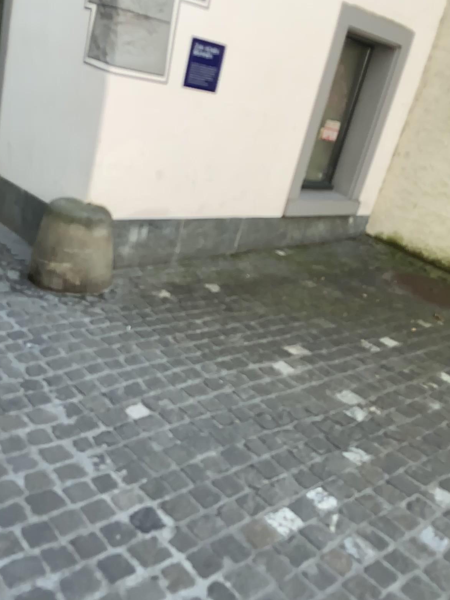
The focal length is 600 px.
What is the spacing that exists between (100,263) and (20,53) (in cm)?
183

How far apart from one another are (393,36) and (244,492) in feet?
13.5

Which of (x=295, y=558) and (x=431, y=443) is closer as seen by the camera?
(x=295, y=558)

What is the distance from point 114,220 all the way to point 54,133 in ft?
2.45

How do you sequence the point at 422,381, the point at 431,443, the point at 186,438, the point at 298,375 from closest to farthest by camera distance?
1. the point at 186,438
2. the point at 431,443
3. the point at 298,375
4. the point at 422,381

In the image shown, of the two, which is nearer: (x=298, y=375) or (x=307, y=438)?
(x=307, y=438)

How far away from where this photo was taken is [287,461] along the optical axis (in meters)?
2.29

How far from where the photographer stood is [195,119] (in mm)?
3741

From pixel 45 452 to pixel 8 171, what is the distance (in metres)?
2.93

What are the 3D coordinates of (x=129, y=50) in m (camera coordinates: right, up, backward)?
(-0.53, 1.37, -3.28)

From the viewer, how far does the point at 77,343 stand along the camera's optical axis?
2.85 m

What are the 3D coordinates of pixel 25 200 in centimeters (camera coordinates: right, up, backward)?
(-140, 70, -422)

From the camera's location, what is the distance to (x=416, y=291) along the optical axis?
4.68m

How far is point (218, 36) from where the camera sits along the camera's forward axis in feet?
11.7

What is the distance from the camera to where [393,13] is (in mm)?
4704

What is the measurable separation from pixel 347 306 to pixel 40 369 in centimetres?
221

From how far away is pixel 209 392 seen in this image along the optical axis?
266 centimetres

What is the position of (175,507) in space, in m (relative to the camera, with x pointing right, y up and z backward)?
(-0.16, -0.68, -1.96)

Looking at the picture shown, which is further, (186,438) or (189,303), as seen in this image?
(189,303)

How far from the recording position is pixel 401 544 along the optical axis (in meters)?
1.97

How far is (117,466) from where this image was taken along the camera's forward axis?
2.10 meters

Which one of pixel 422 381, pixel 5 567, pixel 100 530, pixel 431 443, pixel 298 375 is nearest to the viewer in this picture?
pixel 5 567

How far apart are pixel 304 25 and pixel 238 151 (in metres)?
0.94
